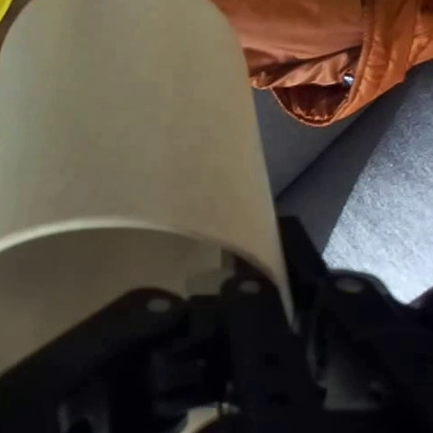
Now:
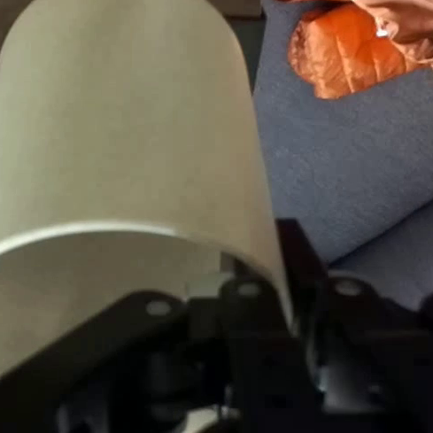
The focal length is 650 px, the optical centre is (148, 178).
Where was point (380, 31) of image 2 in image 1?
hidden
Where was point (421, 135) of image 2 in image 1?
[275, 131]
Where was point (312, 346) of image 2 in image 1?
on the gripper
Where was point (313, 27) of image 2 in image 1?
hidden
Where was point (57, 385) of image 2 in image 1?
on the gripper
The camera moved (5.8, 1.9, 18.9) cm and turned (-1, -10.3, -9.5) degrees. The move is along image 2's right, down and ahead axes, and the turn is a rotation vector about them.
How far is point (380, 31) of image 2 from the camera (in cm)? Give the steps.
Match in image 1: hidden, so can't triangulate
Estimated depth ≈ 67.6 cm
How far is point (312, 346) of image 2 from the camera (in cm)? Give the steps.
Match in image 1: it moves with the camera, so can't triangulate
Estimated depth ≈ 12.7 cm
